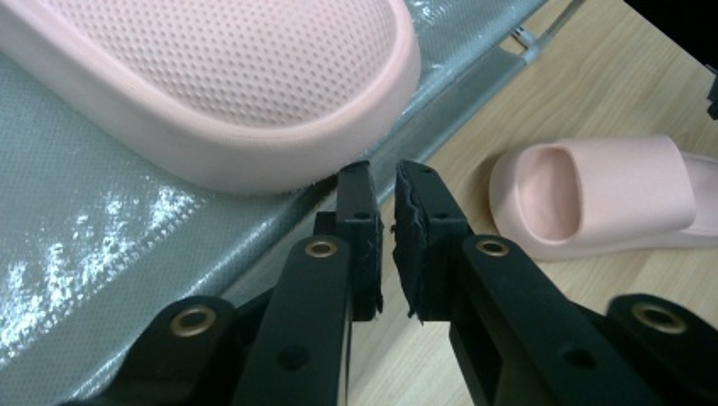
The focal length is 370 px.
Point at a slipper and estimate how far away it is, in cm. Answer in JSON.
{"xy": [596, 197], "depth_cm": 27.4}
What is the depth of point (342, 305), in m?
0.062
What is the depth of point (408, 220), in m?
0.099
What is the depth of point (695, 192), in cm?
32.8
